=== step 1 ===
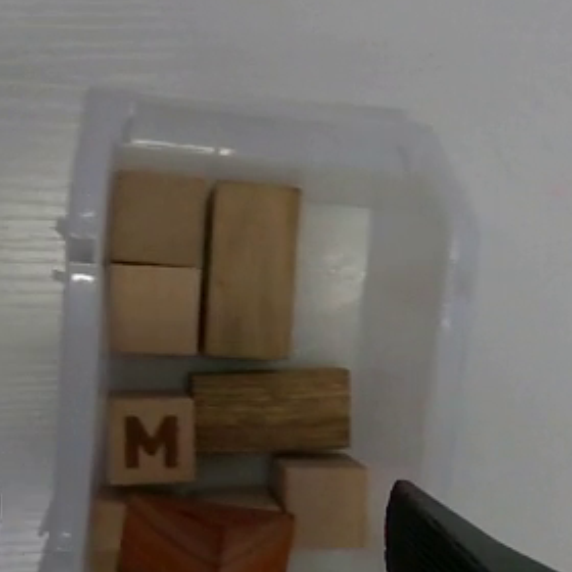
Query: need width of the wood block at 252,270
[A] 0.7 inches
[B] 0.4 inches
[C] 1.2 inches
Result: C
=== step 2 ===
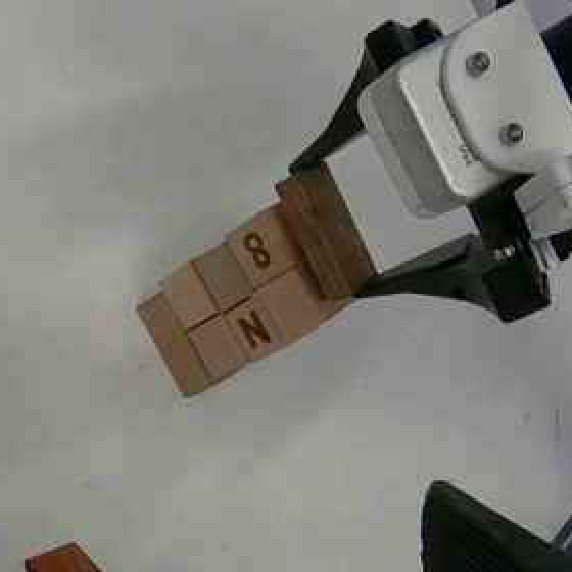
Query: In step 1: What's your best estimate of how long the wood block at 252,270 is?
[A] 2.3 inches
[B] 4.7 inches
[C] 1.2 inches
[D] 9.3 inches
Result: A
